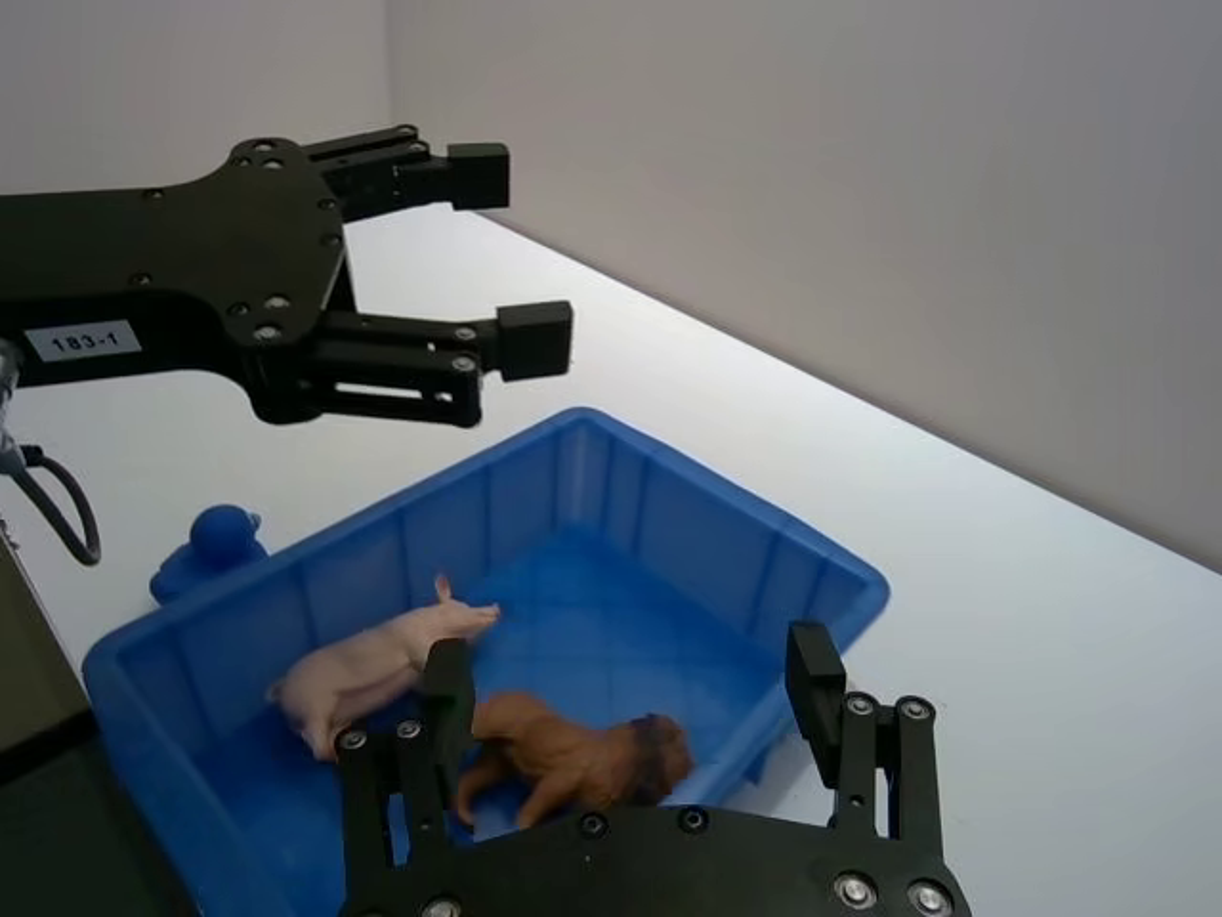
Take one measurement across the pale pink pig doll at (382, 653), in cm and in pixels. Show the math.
Actual span ≈ 8.2 cm
Endpoints: (294, 728), (451, 595)
Span in pixels = sqrt((451 - 294)^2 + (728 - 595)^2) = 206 px
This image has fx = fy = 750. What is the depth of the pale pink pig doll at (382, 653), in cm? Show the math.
Depth = focal length * actual span / span in pixels = 750 * 8.2 / 206 = 29.9 cm
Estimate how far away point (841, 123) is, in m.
0.505
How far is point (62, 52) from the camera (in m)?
0.625
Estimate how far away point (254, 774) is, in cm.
28.3
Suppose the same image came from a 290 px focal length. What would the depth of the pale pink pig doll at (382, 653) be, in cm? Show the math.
Depth = focal length * actual span / span in pixels = 290 * 8.2 / 206 = 11.5 cm
